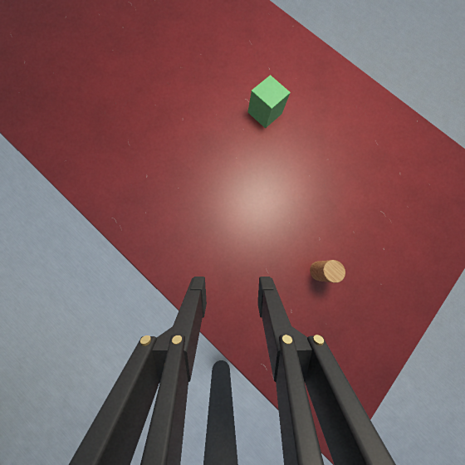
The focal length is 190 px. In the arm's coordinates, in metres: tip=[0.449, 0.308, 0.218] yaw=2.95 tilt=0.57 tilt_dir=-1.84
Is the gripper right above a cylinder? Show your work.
Cylinder: at (327, 271)
Going straight down, the gripper lands at: (226, 279)
Gap right in the picture ≈ 0.143 m
Gap up in the picture ≈ 0.014 m
Picture right, in the arm's axes = (cos(yaw), sin(yaw)) = (cos(2.95), sin(2.95)) = (-0.982, 0.190)
Picture up, in the arm's axes = (-sin(yaw), cos(yaw)) = (-0.190, -0.982)
Move = gap right × picture right + gap up × picture up = 0.143 × (-0.982, 0.190) + 0.014 × (-0.190, -0.982) = (-0.143, 0.013) m
New position = tip + move = (0.449, 0.308) + (-0.143, 0.013) = (0.306, 0.321) m
Distance to move = √((-0.143)² + 0.013²) = 0.144 m
Lined up (within 0.02 m)? 0.144 ≥ 0.02, so no
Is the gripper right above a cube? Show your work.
Cube: at (267, 101)
Going straight down, the gripper lands at: (226, 279)
Gap right in the picture ≈ 0.064 m
Gap up in the picture ≈ 0.289 m
Picture right, in the arm's axes = (cos(yaw), sin(yaw)) = (cos(2.95), sin(2.95)) = (-0.982, 0.190)
Picture up, in the arm's axes = (-sin(yaw), cos(yaw)) = (-0.190, -0.982)
Move = gap right × picture right + gap up × picture up = 0.064 × (-0.982, 0.190) + 0.289 × (-0.190, -0.982) = (-0.118, -0.272) m
New position = tip + move = (0.449, 0.308) + (-0.118, -0.272) = (0.331, 0.036) m
Distance to move = √((-0.118)² + (-0.272)²) = 0.296 m
Lined up (within 0.02 m)? 0.296 ≥ 0.02, so no
